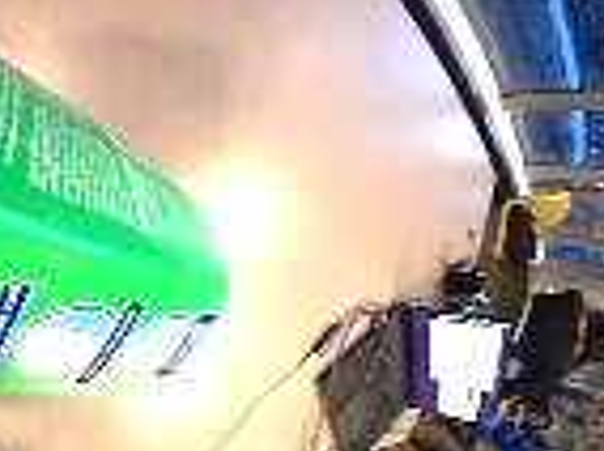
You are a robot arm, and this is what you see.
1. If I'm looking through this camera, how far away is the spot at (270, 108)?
~400 millimetres.
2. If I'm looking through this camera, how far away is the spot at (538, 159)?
~2866 millimetres.
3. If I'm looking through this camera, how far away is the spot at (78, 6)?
~227 millimetres.
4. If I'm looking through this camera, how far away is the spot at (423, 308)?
~635 millimetres.
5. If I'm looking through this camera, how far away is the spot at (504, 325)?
~549 millimetres.
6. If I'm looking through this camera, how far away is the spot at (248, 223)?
~400 millimetres.
